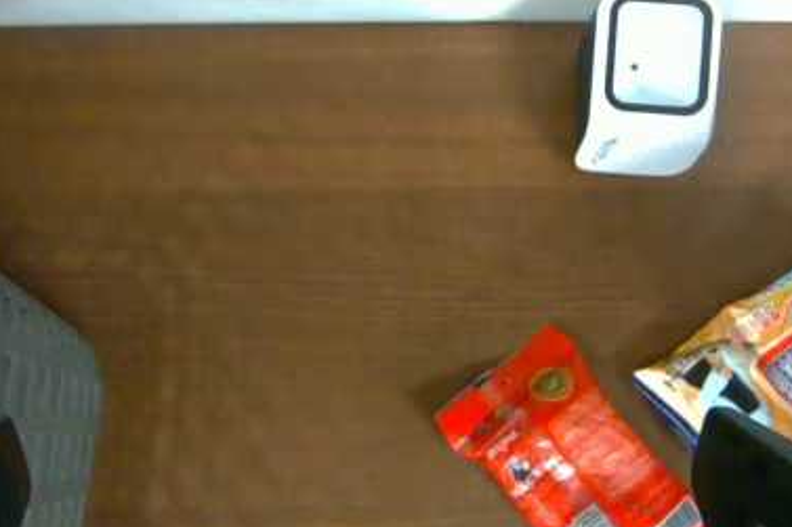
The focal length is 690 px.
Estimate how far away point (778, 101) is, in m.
0.569
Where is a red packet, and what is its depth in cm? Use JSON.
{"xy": [534, 425], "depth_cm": 45.4}
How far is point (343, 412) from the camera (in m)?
0.491
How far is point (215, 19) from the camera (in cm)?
59.9
